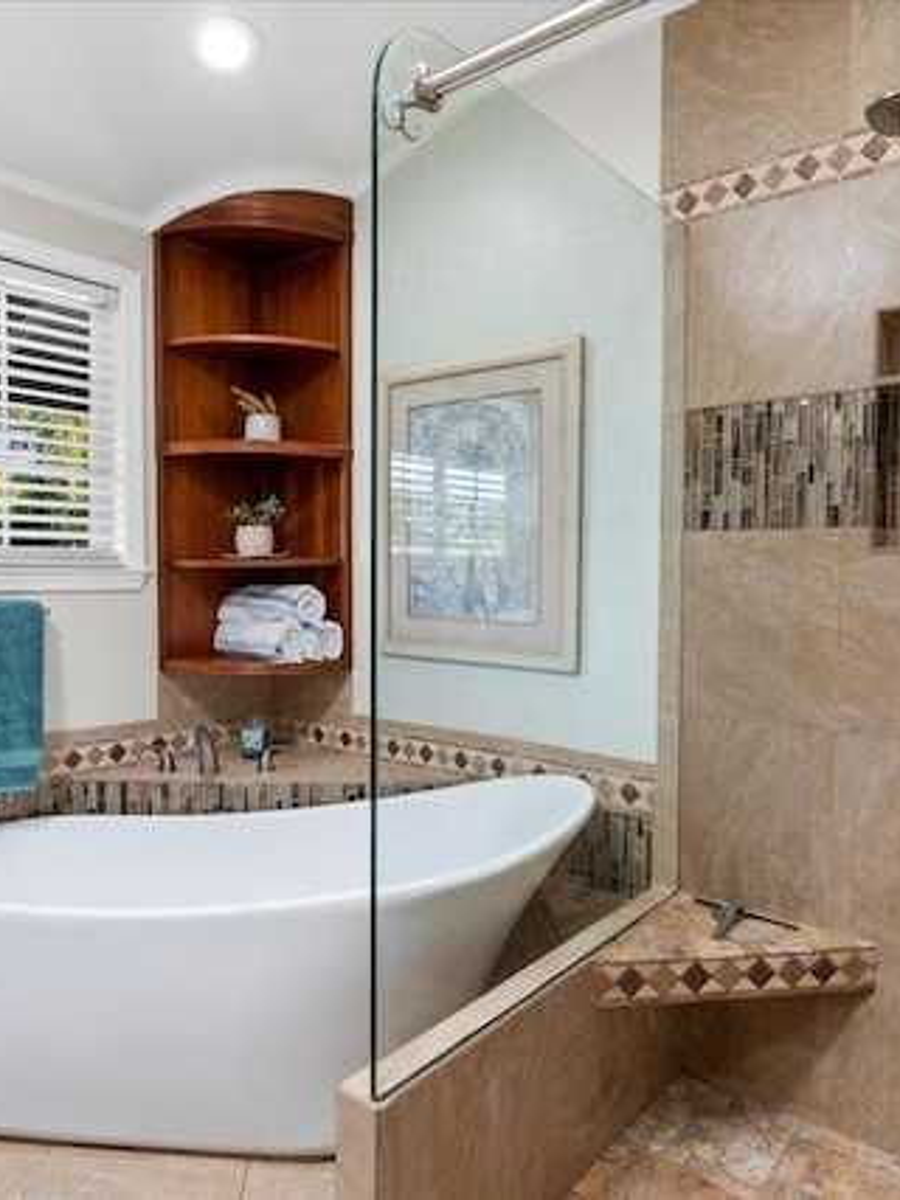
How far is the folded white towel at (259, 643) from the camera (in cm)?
273.0
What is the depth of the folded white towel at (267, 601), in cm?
279.7
